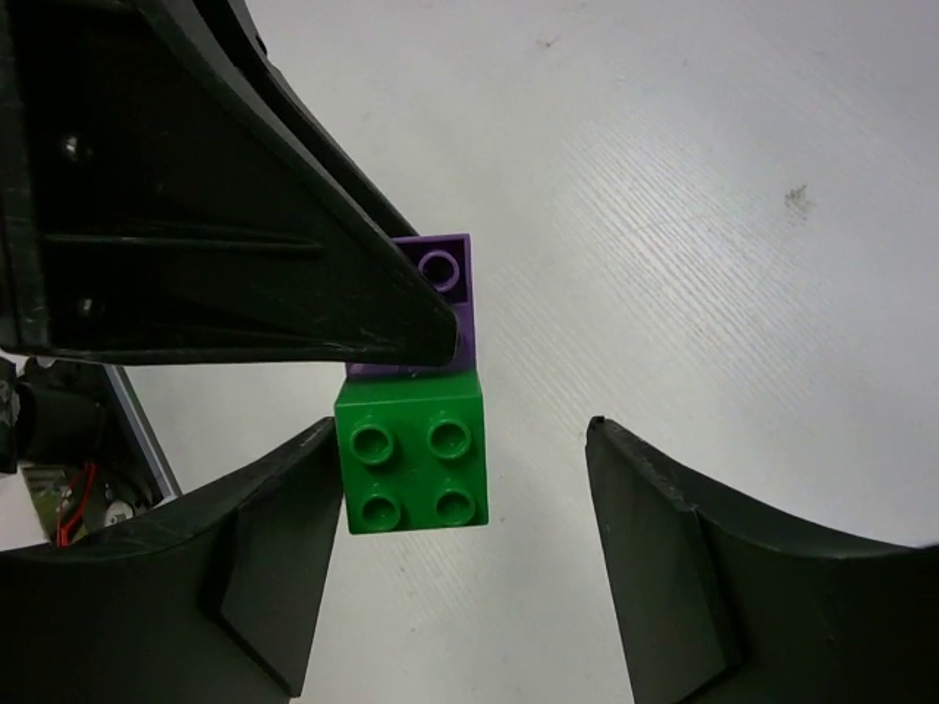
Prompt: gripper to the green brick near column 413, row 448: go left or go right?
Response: Left

